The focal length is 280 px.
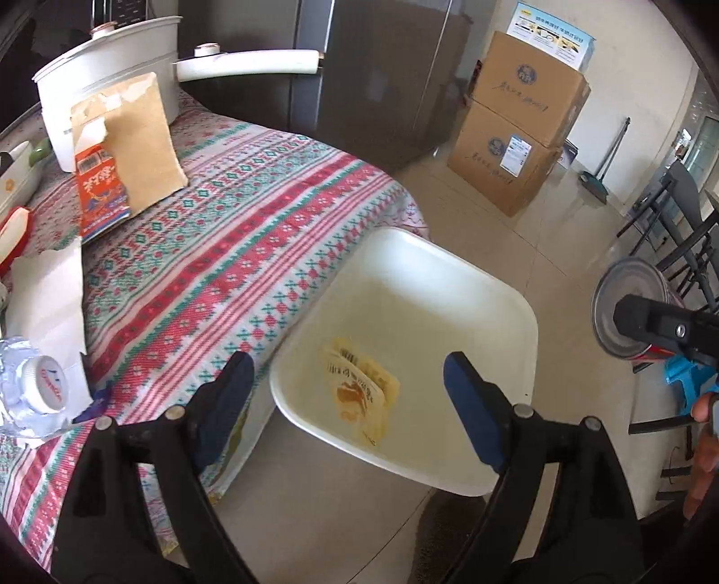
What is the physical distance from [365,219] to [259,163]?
129mm

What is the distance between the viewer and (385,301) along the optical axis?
37.1 cm

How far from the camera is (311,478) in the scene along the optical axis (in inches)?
13.71

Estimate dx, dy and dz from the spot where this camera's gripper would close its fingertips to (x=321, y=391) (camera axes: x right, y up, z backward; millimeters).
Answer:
(-26, -75, -131)

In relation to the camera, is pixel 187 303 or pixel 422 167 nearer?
pixel 187 303

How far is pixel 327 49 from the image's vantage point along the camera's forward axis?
29.9 centimetres

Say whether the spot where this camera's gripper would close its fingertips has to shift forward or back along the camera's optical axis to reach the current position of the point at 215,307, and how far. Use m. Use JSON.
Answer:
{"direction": "forward", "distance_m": 0.027}

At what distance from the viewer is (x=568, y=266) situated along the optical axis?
0.783 m

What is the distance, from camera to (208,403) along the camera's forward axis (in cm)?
7.2

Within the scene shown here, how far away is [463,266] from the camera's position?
11.22 inches

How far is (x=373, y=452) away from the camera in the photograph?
16.7 cm

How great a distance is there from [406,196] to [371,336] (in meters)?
0.243

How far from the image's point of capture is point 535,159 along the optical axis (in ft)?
2.208

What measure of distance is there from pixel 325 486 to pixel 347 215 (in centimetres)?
39.3

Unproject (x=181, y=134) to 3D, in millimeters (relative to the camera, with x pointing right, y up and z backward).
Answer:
(-227, 201, -287)

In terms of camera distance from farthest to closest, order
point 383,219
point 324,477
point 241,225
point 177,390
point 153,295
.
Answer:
point 324,477
point 383,219
point 241,225
point 153,295
point 177,390

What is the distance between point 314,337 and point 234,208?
0.427 ft

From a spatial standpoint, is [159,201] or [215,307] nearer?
[215,307]

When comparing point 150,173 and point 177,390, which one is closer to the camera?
point 177,390

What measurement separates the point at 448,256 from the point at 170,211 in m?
0.282

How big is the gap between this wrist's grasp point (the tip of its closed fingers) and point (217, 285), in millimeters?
98

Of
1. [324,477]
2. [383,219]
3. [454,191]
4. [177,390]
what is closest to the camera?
[177,390]

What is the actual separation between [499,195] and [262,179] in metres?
0.897

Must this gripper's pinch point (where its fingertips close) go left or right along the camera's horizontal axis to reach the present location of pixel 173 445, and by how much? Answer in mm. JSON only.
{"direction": "left", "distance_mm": 45}

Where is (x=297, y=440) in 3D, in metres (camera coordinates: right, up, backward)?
(-0.079, -0.247, -0.378)

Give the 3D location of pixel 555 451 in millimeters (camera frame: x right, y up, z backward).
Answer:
(60, -49, -51)

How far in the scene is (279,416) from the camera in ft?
1.281
